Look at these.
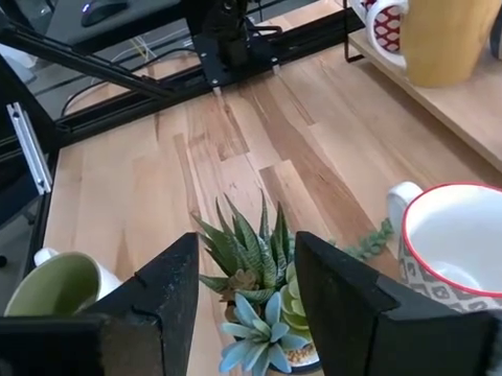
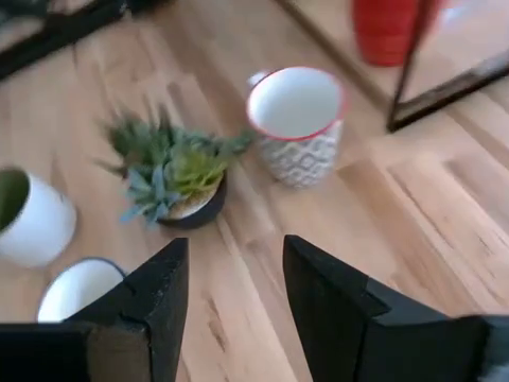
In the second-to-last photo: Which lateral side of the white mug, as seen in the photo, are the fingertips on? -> left
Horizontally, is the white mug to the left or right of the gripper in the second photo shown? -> left
